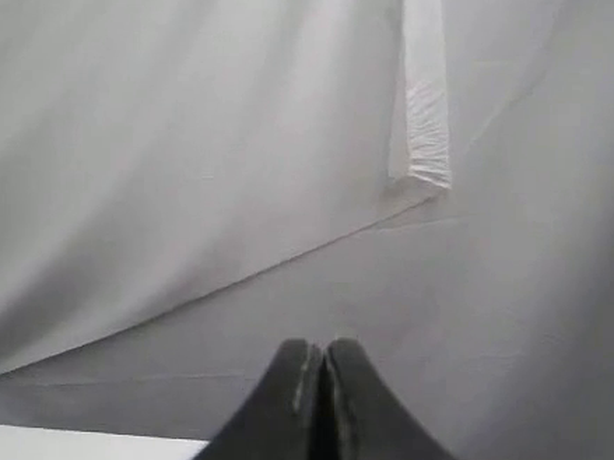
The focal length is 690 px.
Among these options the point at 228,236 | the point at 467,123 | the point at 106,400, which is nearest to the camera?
the point at 467,123

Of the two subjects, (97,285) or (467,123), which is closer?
(467,123)

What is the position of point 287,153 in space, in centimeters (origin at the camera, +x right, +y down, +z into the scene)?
(-3.2, -12.5, 112.0)

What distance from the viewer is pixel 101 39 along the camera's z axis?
44.21 inches

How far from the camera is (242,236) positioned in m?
1.156

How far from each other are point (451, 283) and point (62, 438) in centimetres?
63.2

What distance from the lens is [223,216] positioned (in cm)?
115.3

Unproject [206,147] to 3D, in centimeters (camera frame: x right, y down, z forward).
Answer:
(-16.6, -13.6, 113.5)

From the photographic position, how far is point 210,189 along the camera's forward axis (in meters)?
1.148

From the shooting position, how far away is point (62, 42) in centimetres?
113.1

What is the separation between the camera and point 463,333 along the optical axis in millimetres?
1139

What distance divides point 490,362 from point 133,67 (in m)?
0.759

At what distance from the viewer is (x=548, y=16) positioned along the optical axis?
3.391 ft

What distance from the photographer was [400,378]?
1.168 metres

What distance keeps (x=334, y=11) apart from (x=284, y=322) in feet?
1.683

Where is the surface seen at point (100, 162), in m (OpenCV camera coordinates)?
(-0.348, -0.113, 1.163)

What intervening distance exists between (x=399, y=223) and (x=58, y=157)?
0.583 m

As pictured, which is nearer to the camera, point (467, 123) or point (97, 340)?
point (467, 123)

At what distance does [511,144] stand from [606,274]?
0.840 ft

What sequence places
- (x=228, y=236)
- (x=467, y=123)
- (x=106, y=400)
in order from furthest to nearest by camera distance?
(x=106, y=400) → (x=228, y=236) → (x=467, y=123)

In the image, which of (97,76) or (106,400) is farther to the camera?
(106,400)

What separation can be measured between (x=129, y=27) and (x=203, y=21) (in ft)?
0.400

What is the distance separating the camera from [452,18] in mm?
1051
